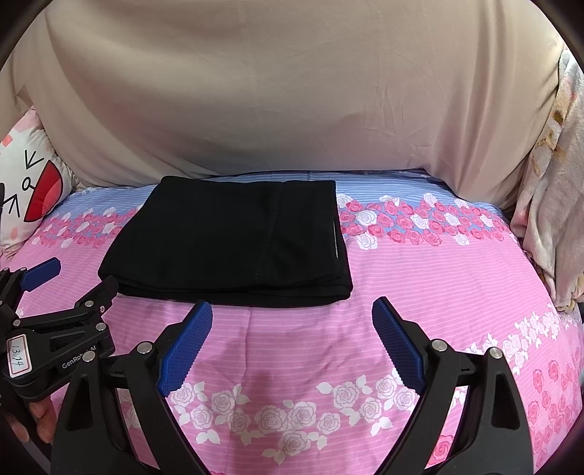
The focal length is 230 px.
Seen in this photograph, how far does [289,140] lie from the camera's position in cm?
32.5

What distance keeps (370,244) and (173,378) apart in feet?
0.922

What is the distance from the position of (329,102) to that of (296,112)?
0.049 m

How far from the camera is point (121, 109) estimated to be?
0.829 feet

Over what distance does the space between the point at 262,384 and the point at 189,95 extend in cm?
35.5

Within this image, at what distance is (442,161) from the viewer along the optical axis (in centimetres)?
35.9

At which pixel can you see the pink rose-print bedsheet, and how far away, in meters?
(419, 292), 0.232 meters

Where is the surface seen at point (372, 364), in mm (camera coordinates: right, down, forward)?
(74, 117, 171)

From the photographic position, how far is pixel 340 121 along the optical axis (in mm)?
292

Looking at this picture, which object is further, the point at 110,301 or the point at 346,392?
the point at 346,392

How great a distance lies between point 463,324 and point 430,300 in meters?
0.055

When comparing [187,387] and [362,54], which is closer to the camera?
[187,387]

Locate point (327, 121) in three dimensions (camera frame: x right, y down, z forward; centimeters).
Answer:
(5.2, -16.7, 29.2)

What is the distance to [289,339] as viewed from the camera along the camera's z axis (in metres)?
0.196

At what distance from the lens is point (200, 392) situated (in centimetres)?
14.7

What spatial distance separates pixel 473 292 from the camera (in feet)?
0.732

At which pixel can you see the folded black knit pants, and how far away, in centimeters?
[233, 241], 23.8 centimeters

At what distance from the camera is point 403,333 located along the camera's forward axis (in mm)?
80

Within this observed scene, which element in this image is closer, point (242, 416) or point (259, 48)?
point (242, 416)
